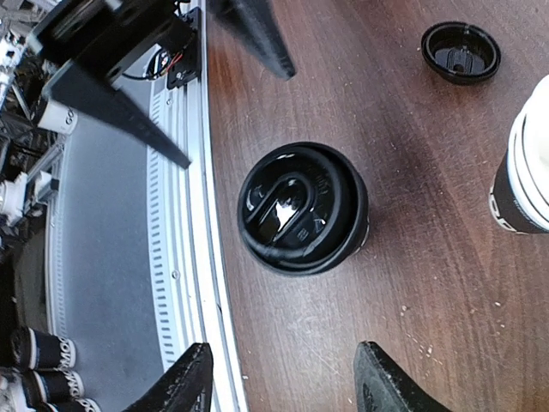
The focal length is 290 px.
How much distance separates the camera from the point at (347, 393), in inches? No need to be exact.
~9 inches
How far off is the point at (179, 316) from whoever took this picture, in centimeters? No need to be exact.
~34 centimeters
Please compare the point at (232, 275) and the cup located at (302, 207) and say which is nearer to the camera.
The cup located at (302, 207)
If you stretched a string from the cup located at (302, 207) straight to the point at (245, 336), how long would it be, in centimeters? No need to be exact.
~20 centimeters
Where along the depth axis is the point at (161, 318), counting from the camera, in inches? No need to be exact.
~14 inches
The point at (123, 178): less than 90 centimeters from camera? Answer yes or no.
Yes
